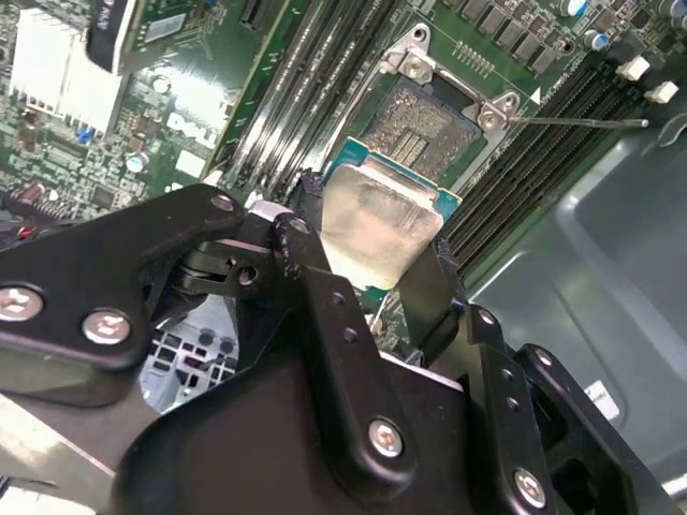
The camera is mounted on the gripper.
**Looking at this photo, what's the depth of the spot at (643, 17)?
[A] 36.7 centimetres [B] 13.4 centimetres [C] 26.2 centimetres [D] 18.7 centimetres**
D

**Which has the larger distance to the camera, the spot at (539, 119) or the spot at (297, 444)?
[A] the spot at (297, 444) [B] the spot at (539, 119)**
B

**In this image, which is closer: the spot at (379, 264) or the spot at (87, 136)?
[A] the spot at (379, 264) [B] the spot at (87, 136)**
A

**So how far away from us is the spot at (437, 130) in this picture?
[A] 86.0 centimetres [B] 21.3 centimetres [C] 42.8 centimetres**
B

**Estimate depth: the spot at (368, 252).
[A] 15.2 centimetres [B] 31.0 centimetres**
A

